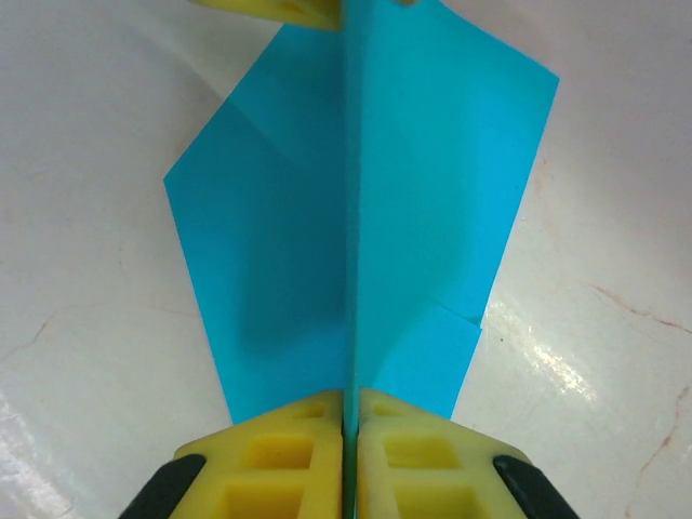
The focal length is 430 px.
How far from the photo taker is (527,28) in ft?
0.540

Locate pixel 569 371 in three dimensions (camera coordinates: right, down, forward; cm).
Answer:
(6.3, 3.1, 11.8)

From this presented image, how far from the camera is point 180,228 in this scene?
4.56 inches

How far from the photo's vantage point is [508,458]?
63 mm

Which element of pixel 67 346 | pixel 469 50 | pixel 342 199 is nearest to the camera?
pixel 67 346

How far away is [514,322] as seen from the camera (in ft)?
0.395

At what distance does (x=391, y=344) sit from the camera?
110mm

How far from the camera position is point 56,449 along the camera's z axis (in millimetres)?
94

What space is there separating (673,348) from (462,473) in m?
0.104

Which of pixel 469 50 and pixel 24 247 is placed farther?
pixel 469 50

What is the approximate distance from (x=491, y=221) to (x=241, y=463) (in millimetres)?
98

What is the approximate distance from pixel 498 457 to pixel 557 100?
0.137 m

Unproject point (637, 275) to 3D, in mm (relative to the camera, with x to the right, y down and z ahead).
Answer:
(92, 5, 132)

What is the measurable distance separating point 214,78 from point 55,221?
0.209 feet

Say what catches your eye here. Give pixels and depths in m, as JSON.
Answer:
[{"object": "paper", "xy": [433, 196], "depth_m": 0.128}]

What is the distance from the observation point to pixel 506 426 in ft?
0.360

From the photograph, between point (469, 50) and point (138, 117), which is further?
point (469, 50)

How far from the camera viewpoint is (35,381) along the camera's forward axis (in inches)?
3.85
